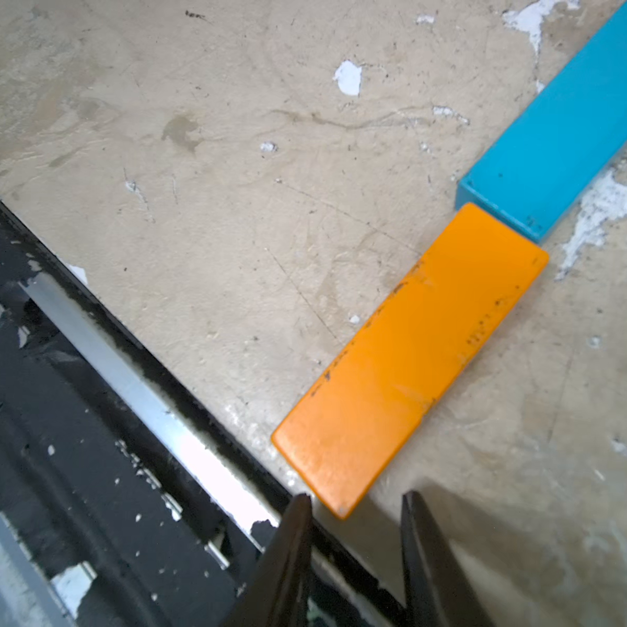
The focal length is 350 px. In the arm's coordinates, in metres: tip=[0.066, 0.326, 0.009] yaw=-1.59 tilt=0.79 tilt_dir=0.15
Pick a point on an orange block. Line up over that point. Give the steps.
Orange block: pixel (409, 358)
Spot straight below the gripper: (355, 514)
Offset right in the image ≈ 0.016 m
Offset up in the image ≈ 0.038 m
Image right, in the arm's axes = (cos(yaw), sin(yaw)) = (cos(-1.59), sin(-1.59)) = (-0.019, -1.000)
Image up, in the arm's axes = (-sin(yaw), cos(yaw)) = (1.000, -0.019)
Move = offset right · image right + offset up · image up = 0.016 · (-0.019, -1.000) + 0.038 · (1.000, -0.019) = (0.038, -0.017) m
Goal = tip + move = (0.066, 0.326) + (0.038, -0.017) = (0.104, 0.309) m
Length of the move = √(0.038² + (-0.017)²) = 0.042 m
Lined up before moving (within 0.02 m)? 0.042 ≥ 0.02, so no
